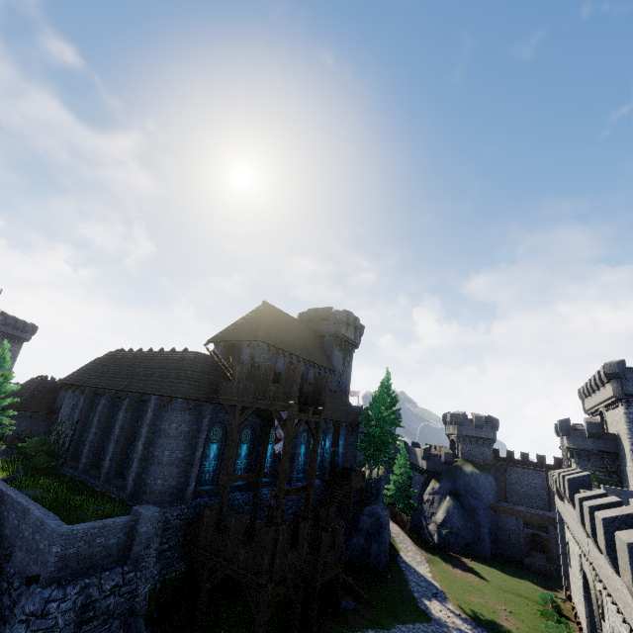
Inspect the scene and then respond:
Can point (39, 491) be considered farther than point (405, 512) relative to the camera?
No

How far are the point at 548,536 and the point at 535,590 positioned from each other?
11.4 metres

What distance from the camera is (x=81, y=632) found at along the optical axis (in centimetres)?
1285

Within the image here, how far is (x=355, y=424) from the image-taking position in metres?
39.7

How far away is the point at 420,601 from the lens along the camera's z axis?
27.3m

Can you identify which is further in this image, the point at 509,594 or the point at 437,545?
the point at 437,545

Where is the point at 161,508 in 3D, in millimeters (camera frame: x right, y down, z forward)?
(-8536, 10608, 17453)

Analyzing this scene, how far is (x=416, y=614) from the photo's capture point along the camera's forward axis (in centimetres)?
2500

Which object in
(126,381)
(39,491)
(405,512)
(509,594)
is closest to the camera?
(39,491)

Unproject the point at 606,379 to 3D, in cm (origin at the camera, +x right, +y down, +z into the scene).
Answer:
(3288, 711, 3584)

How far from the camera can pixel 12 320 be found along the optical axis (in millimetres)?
52844

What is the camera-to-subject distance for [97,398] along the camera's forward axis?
78.9 feet

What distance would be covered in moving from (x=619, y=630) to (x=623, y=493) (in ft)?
77.0

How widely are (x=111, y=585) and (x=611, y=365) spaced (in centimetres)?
4667

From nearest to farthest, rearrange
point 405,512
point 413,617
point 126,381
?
point 126,381
point 413,617
point 405,512

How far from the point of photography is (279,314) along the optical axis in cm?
3681

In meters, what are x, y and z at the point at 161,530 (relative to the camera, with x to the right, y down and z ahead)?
(-8.18, 11.32, 16.73)

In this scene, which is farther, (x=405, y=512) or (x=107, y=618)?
(x=405, y=512)

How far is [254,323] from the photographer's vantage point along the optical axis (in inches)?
1259

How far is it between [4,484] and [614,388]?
5264 centimetres

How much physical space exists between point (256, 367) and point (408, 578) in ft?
85.0

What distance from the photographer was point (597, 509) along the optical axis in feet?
46.5

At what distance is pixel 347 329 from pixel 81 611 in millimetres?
36225
